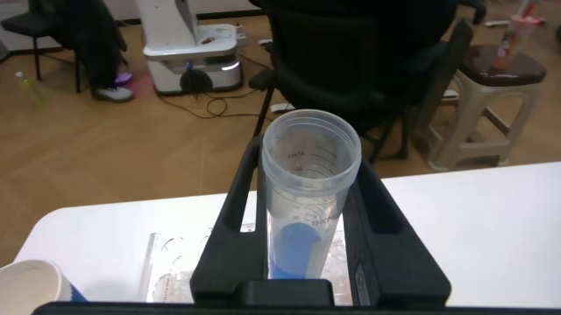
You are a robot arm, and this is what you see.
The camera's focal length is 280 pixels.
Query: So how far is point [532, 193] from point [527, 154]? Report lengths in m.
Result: 1.36
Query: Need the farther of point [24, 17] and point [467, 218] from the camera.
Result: point [24, 17]
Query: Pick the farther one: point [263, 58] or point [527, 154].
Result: point [263, 58]
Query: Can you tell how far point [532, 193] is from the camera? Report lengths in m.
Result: 0.39
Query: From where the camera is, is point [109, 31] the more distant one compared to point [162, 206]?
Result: Yep.
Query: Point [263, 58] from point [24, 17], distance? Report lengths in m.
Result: 1.59
